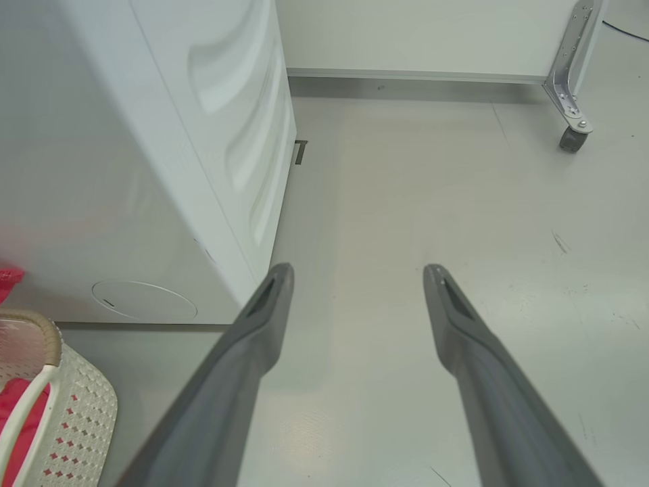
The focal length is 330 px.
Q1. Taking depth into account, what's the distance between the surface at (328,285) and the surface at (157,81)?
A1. about 0.319 metres

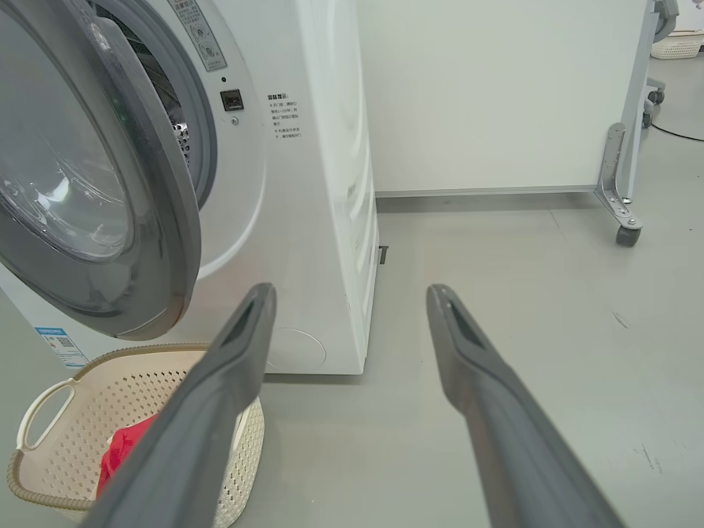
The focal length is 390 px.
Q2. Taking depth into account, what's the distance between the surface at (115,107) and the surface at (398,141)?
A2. about 0.783 metres

